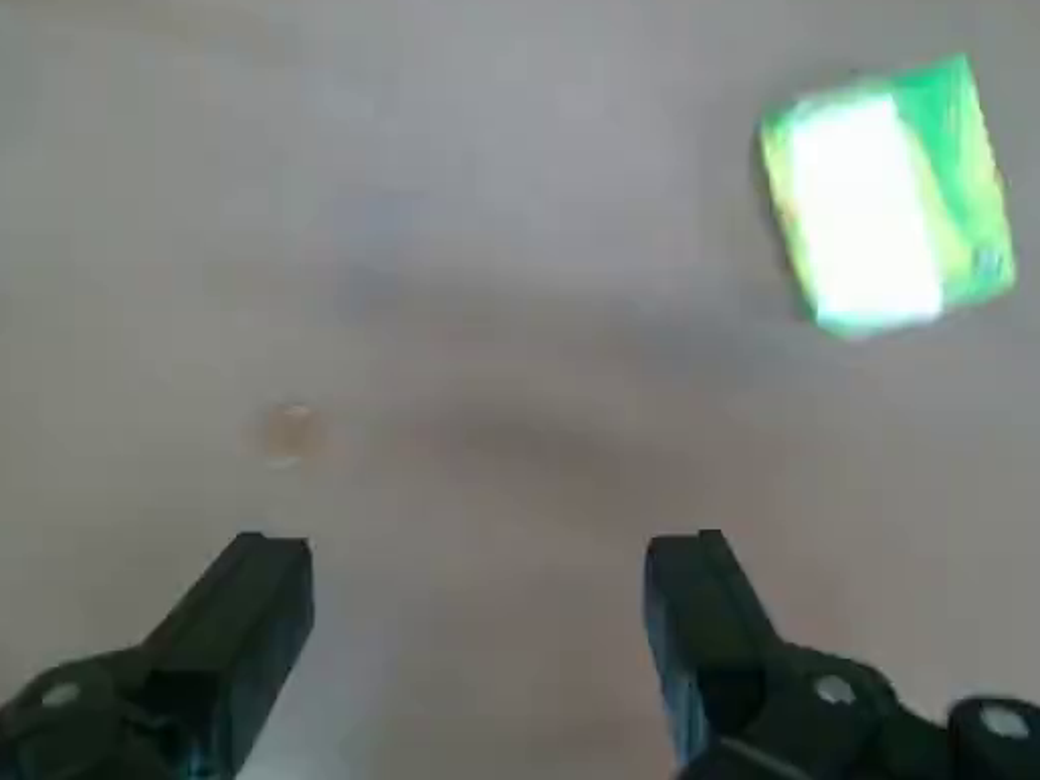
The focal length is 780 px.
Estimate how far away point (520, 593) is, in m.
0.497
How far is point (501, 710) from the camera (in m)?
0.506
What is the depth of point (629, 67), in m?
0.457
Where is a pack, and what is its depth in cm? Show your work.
Pixel: (885, 195)
Edge pixels: (855, 82), (921, 322)
Apparent size = sqrt((921 - 855)^2 + (322 - 82)^2) = 249 px
True size ≈ 13.2 cm
Depth = focal length * true size / apparent size = 780 * 13.2 / 249 = 41.3 cm
